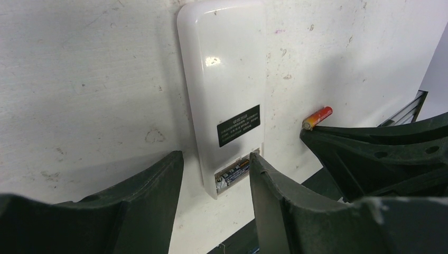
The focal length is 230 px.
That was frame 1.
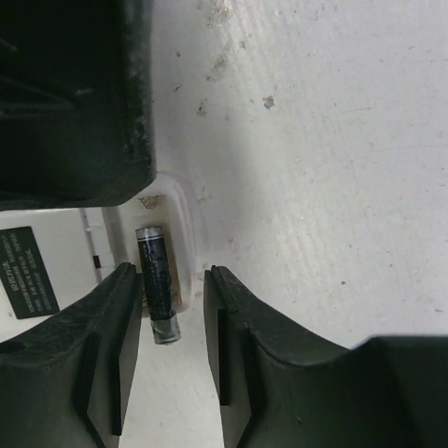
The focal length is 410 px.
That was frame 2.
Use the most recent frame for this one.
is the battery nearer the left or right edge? Left
